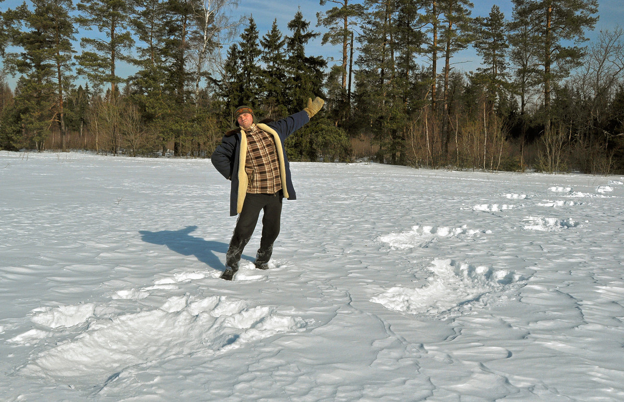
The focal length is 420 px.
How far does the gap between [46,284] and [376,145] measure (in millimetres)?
36945

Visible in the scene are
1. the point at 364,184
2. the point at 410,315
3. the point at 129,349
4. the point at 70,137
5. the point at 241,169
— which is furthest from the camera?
the point at 70,137

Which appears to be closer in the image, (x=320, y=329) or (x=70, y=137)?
(x=320, y=329)

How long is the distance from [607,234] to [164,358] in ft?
22.3

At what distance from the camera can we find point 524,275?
14.7ft

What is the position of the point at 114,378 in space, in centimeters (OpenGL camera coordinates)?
(-110, -99, -237)

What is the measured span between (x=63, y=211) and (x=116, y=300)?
17.3 feet

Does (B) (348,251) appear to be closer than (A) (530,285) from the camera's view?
No

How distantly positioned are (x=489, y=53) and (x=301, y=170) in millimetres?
23809

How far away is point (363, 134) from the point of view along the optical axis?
4306 centimetres

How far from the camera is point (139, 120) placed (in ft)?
110

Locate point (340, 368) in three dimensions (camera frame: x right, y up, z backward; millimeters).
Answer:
(173, -1006, -2545)

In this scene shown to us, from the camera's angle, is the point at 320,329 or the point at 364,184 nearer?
the point at 320,329

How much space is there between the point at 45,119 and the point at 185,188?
31.7 meters

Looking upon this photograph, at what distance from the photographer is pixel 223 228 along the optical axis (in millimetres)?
7164

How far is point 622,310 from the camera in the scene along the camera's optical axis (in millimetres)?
3525

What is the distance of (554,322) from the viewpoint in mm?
3305

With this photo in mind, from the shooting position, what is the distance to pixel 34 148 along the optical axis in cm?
4091

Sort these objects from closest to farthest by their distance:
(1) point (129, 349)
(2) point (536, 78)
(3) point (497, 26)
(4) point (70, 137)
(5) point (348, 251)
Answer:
(1) point (129, 349) → (5) point (348, 251) → (2) point (536, 78) → (3) point (497, 26) → (4) point (70, 137)

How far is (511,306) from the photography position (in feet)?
12.0

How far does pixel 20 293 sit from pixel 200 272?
1575mm

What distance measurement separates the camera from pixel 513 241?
6172mm

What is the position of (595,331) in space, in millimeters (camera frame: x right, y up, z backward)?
(2088, -961, -3127)
